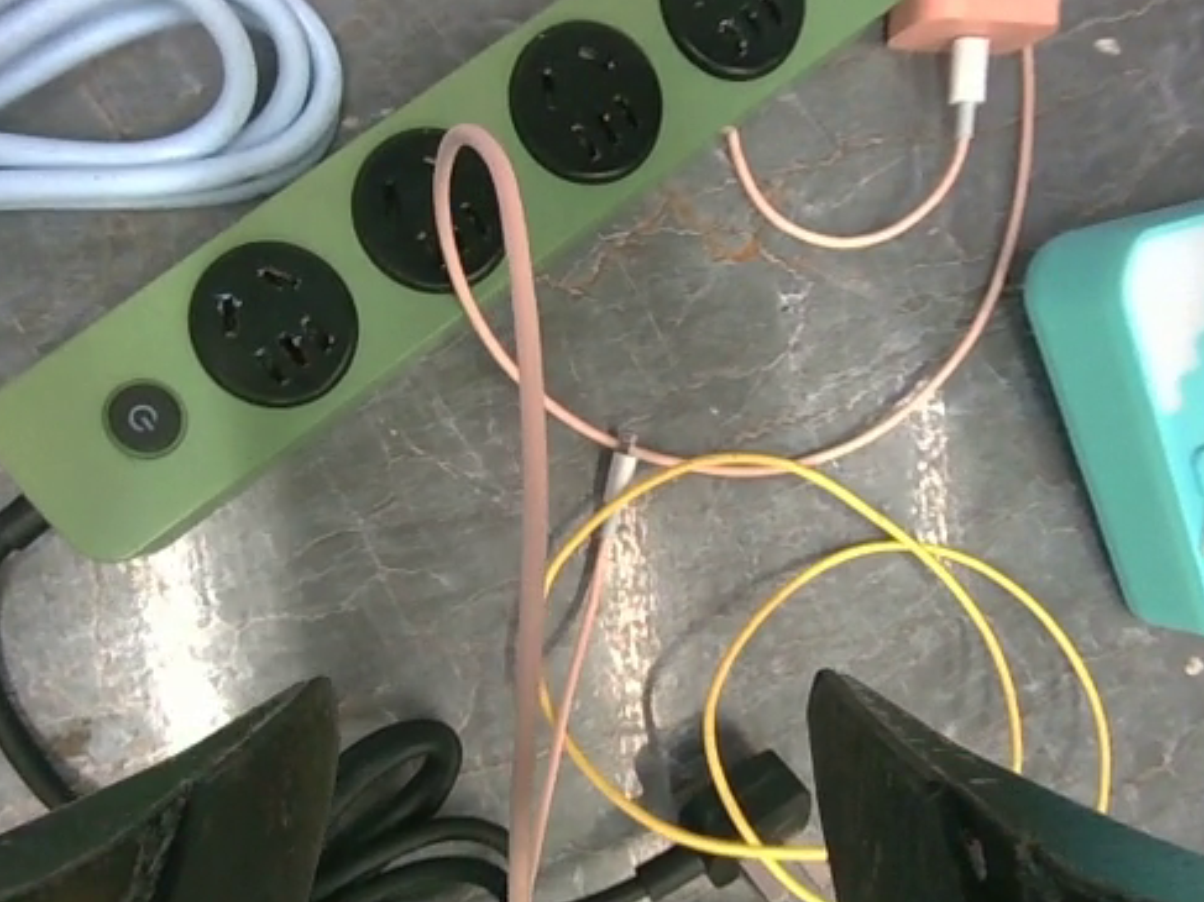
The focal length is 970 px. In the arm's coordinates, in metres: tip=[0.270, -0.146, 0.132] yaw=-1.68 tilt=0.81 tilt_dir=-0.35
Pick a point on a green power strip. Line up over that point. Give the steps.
Green power strip: pixel (423, 223)
Where the gripper would land: (468, 608)
Gap right in the picture ≈ -0.013 m
Gap up in the picture ≈ 0.093 m
Picture right, in the arm's axes = (cos(yaw), sin(yaw)) = (cos(-1.68), sin(-1.68)) = (-0.109, -0.994)
Picture up, in the arm's axes = (-sin(yaw), cos(yaw)) = (0.994, -0.109)
Move = gap right × picture right + gap up × picture up = -0.013 × (-0.109, -0.994) + 0.093 × (0.994, -0.109) = (0.094, 0.003) m
New position = tip + move = (0.270, -0.146) + (0.094, 0.003) = (0.364, -0.143) m
Distance to move = √(0.094² + 0.003²) = 0.094 m
Lined up before moving (within 0.02 m)? 0.094 ≥ 0.02, so no
